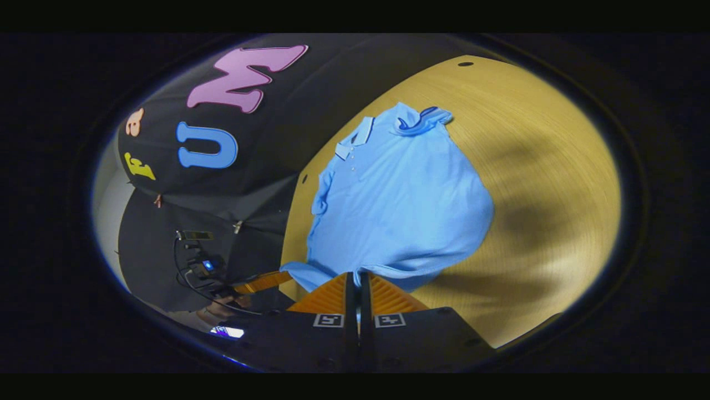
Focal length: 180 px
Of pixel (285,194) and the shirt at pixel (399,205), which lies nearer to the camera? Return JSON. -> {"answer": "shirt at pixel (399,205)"}
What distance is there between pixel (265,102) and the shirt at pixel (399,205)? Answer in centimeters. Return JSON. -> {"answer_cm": 61.6}
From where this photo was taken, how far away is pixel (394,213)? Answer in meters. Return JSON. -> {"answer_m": 0.242}
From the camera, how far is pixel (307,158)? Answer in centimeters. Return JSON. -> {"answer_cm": 83.0}
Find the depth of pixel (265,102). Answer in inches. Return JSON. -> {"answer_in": 18.7}
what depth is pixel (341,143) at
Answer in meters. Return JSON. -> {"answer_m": 0.572}
